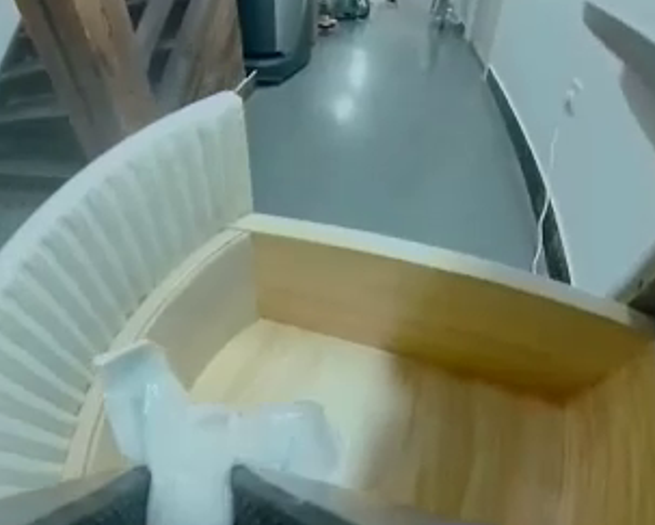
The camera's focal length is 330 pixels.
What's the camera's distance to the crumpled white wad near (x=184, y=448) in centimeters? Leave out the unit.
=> 8.3
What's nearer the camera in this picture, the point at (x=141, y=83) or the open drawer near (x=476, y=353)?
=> open drawer near (x=476, y=353)
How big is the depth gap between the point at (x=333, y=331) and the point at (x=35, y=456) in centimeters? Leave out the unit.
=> 17.1
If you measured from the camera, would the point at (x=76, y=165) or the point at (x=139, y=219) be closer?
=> point at (x=139, y=219)
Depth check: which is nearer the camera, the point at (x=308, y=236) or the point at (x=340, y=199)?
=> point at (x=308, y=236)
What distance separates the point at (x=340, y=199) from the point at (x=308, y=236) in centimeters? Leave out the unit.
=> 99.9
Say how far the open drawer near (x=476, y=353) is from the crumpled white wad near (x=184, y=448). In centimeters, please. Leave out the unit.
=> 20.2
